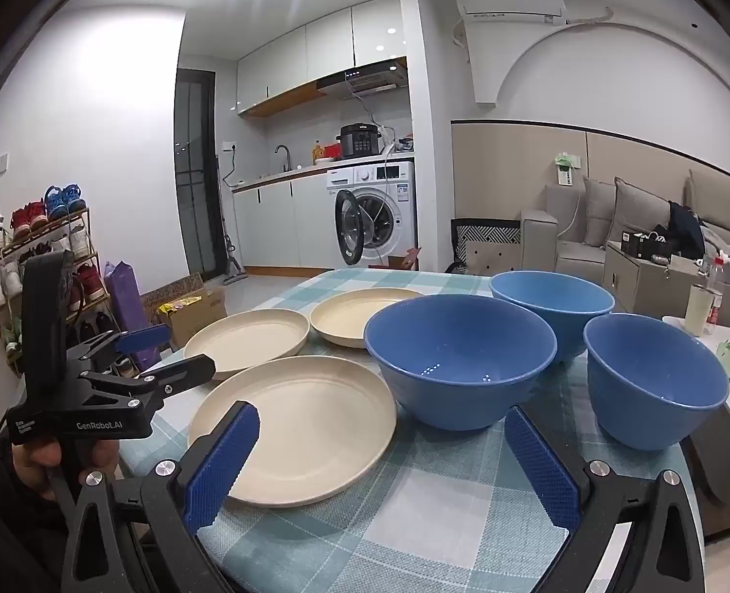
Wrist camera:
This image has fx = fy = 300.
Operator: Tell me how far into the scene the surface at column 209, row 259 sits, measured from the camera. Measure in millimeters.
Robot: That's 2527mm.
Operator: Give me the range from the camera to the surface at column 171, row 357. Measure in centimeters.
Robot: 40.7cm from the camera.
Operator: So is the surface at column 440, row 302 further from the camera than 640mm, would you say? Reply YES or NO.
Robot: NO
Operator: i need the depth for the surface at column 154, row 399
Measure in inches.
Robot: 5.0in.
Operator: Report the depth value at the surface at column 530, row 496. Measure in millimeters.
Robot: The camera is 157mm from the surface at column 530, row 496.
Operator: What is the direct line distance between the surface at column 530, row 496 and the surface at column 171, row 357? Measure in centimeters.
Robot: roughly 50.8cm
